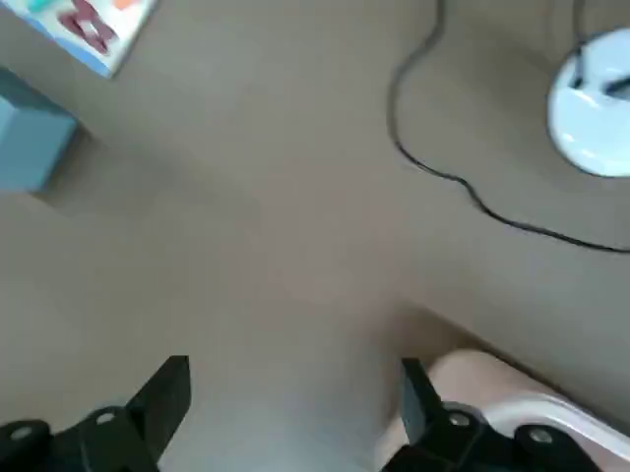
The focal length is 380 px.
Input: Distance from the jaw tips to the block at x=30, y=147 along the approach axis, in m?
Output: Approx. 0.210 m.
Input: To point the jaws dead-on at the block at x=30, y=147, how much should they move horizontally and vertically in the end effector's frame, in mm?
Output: Go 264 mm to the left and 112 mm up.
